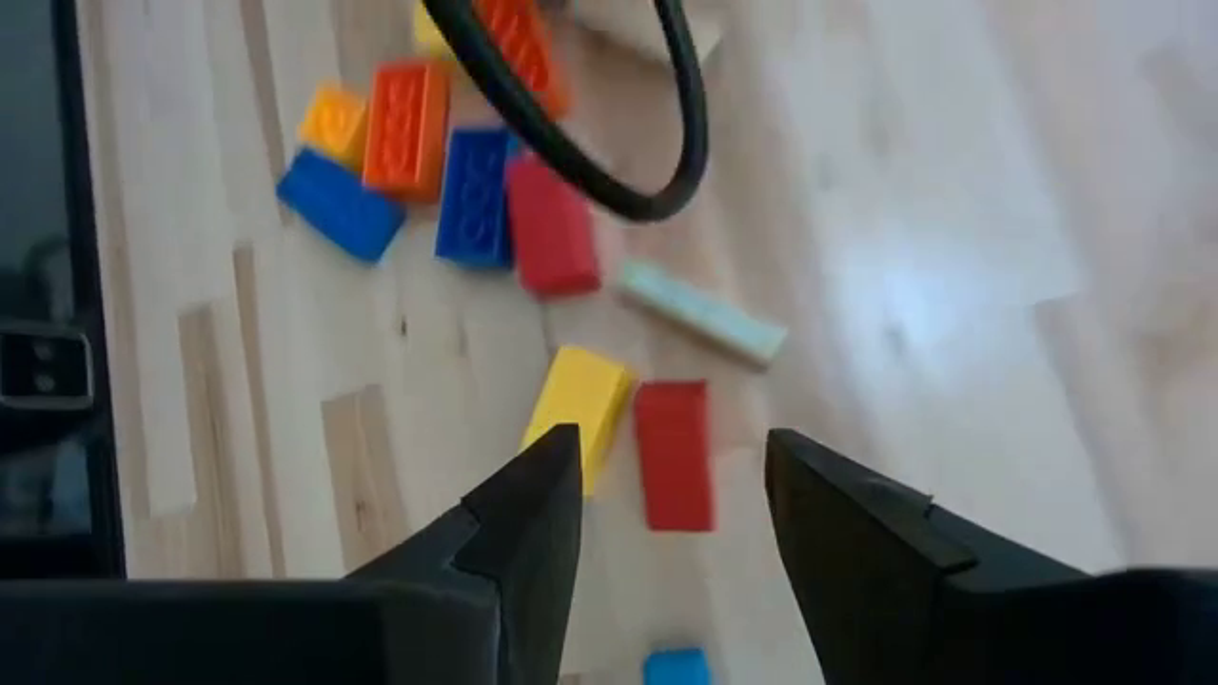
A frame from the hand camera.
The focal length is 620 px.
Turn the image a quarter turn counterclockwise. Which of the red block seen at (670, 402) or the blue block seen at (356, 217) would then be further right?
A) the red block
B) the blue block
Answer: A
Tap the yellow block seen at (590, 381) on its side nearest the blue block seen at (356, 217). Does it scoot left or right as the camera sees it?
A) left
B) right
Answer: B
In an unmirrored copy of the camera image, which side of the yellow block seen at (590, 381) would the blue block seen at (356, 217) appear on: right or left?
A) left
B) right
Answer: A
